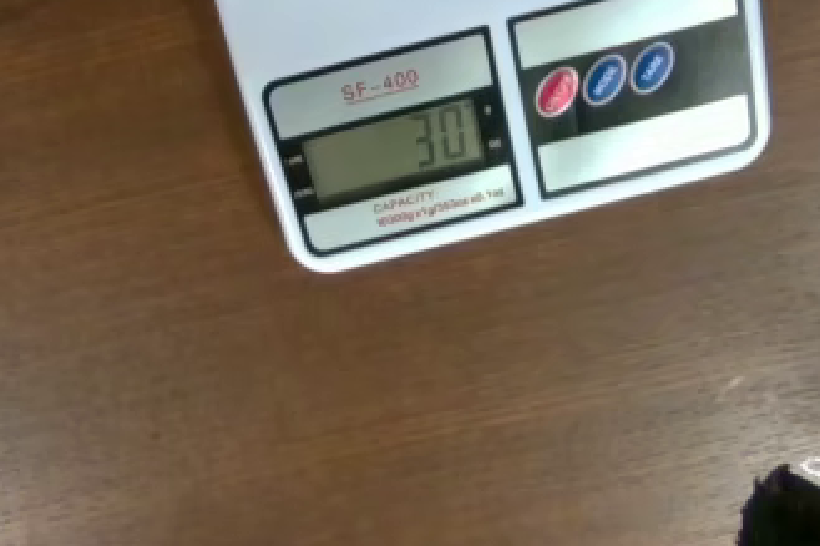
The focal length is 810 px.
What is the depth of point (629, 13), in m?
0.23
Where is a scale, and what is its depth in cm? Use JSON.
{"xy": [492, 23], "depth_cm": 23.3}
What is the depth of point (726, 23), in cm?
23.6
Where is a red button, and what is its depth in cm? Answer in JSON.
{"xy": [559, 88], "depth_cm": 24.0}
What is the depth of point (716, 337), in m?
0.28
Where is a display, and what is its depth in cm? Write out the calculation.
Location: (424, 143)
Edge pixels: (309, 171), (476, 130)
Size in the image = sqrt((476 - 309)**2 + (171 - 130)**2) = 172 px
Real size ~ 5.1 cm
Depth = focal length * real size / size in the image = 810 * 5.1 / 172 = 24.0 cm
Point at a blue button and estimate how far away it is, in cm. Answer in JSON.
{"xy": [654, 68], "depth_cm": 23.9}
